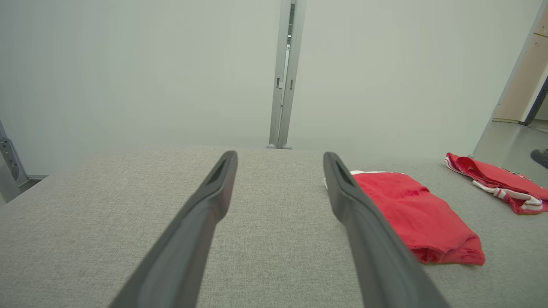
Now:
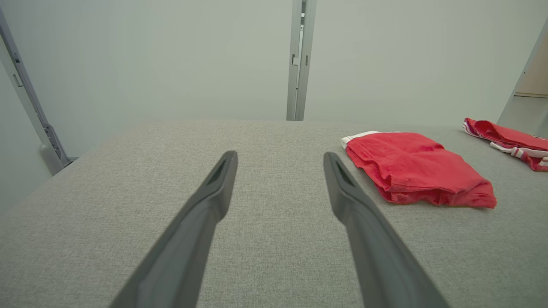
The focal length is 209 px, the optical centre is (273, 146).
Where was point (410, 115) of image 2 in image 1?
[391, 142]
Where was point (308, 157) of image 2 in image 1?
[289, 199]
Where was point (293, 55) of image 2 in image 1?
[278, 79]
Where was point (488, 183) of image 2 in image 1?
[476, 236]
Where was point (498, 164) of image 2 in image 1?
[482, 206]
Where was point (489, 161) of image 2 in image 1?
[473, 203]
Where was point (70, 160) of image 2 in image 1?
[30, 177]
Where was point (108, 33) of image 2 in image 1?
[82, 45]
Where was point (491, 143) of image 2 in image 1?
[474, 181]
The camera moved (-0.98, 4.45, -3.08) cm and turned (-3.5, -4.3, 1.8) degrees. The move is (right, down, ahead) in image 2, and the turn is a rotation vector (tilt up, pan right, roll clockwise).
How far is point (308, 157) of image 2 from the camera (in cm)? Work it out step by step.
Match in image 1: (289, 199)
Lens distortion: small
Corrected for the turn = (289, 199) rotated by (3.5, 4.3, -1.8) degrees = (306, 185)
Shift in y = 185 − 157 = 28 px
Pixels from centre = 185 − 146 = 39 px
Depth = (focal length × move down − pixels from centre × move ahead) ÷ shift = (209 × 4.45 − 39 × (-3.08)) ÷ 28 = (930.05 − (-120.12)) ÷ 28 = 1050.17 ÷ 28 = 37.5 cm
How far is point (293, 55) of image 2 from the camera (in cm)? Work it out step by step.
Match in image 1: (278, 79)
Lens distortion: small
Corrected for the turn = (278, 79) rotated by (3.5, 4.3, -1.8) degrees = (292, 64)
Shift in y = 64 − 55 = 9 px, too small to triangulate
Depth by eye ≈ 77.5 cm
